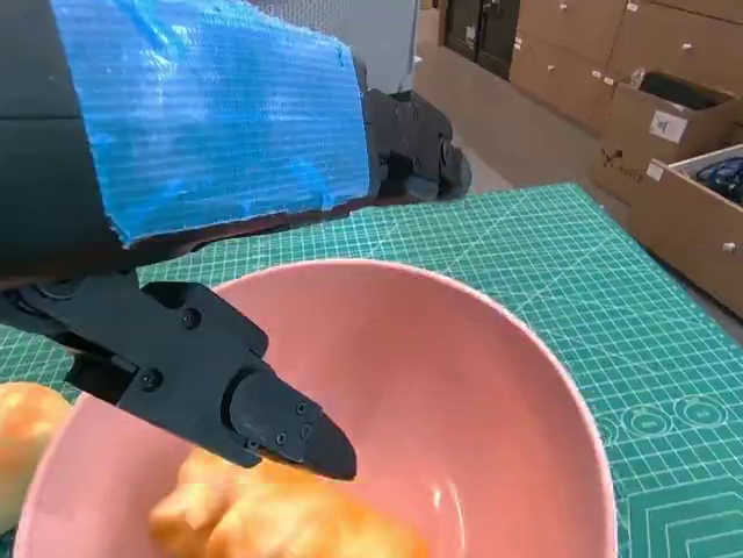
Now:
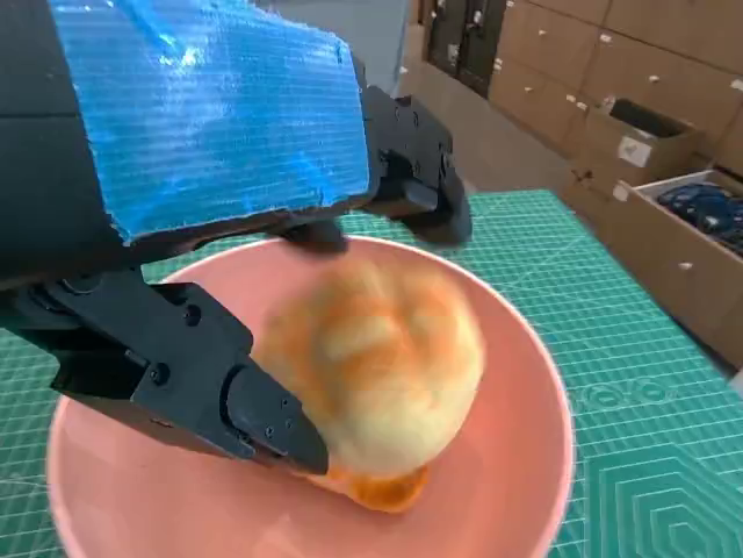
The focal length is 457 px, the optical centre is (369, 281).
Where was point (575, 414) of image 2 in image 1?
[614, 442]
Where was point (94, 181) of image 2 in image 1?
on the gripper
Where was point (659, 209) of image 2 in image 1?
[698, 187]
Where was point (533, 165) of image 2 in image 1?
[559, 147]
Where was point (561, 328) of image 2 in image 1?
[595, 341]
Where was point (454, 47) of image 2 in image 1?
[472, 29]
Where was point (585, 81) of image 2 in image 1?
[612, 55]
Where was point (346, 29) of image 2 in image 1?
[354, 22]
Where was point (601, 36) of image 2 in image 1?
[628, 5]
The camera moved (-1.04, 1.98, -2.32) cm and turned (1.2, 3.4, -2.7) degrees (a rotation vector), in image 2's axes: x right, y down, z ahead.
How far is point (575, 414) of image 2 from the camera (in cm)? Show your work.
In image 1: (614, 442)
Lens distortion: small
Without the rotation = (614, 442) rotated by (-1.2, -3.4, 2.7) degrees = (574, 459)
Shift in y = 459 - 414 = 45 px
Pixels from centre = 459 - 281 = 178 px
Depth = (focal length · move down - pixels from centre · move ahead) / shift = (457 · 1.98 - 178 · (-2.32)) / 45 = (904.86 - (-412.96)) / 45 = 1317.82 / 45 = 29.3 cm
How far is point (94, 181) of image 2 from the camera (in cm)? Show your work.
In image 1: it moves with the camera, so can't triangulate
Depth ≈ 5.3 cm
